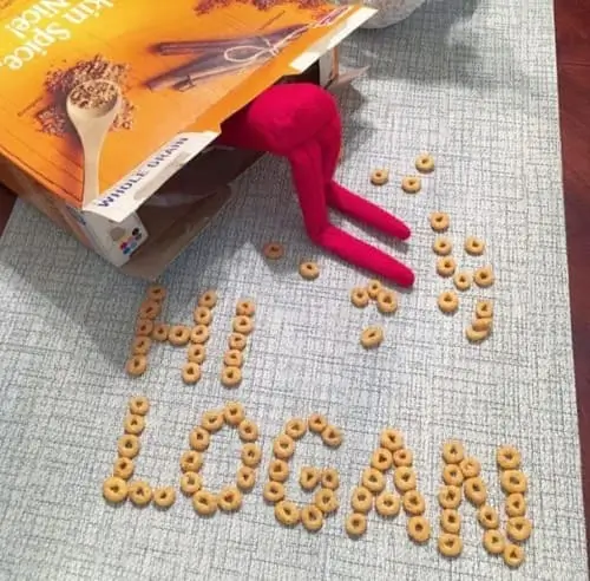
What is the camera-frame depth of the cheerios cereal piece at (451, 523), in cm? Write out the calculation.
Edges: (450, 509), (450, 533)
True span across the line of sight ≈ 1.9 cm
Span in pixels = 533 - 509 = 24 px
Focal length ≈ 760 px
Depth = focal length × true span / span in pixels = 760 × 1.9 / 24 = 60.2 cm
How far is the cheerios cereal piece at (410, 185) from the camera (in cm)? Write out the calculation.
Edges: (401, 184), (421, 184)
True span across the line of sight ≈ 2.0 cm
Span in pixels = 421 - 401 = 20 px
Depth = focal length × true span / span in pixels = 760 × 2.0 / 20 = 76.0 cm
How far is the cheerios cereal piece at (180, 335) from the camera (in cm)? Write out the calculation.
Edges: (168, 335), (190, 335)
True span across the line of sight ≈ 2.0 cm
Span in pixels = 190 - 168 = 22 px
Depth = focal length × true span / span in pixels = 760 × 2.0 / 22 = 69.1 cm
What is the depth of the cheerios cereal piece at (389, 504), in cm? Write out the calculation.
Edges: (387, 490), (387, 517)
True span across the line of sight ≈ 2.1 cm
Span in pixels = 517 - 490 = 27 px
Depth = focal length × true span / span in pixels = 760 × 2.1 / 27 = 59.1 cm
